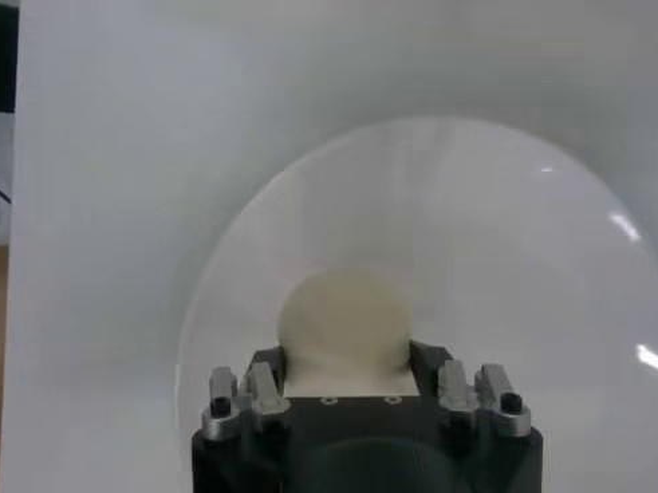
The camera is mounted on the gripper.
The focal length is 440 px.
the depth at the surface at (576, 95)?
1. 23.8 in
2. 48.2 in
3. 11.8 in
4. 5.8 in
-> 3. 11.8 in
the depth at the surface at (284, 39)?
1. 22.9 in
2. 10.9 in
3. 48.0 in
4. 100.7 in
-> 2. 10.9 in
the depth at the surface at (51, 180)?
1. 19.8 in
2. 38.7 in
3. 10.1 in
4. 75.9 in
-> 3. 10.1 in
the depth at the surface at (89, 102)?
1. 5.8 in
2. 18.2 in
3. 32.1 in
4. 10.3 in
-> 4. 10.3 in
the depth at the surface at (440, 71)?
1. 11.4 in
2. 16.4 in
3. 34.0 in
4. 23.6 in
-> 1. 11.4 in
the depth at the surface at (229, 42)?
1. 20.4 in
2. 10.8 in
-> 2. 10.8 in
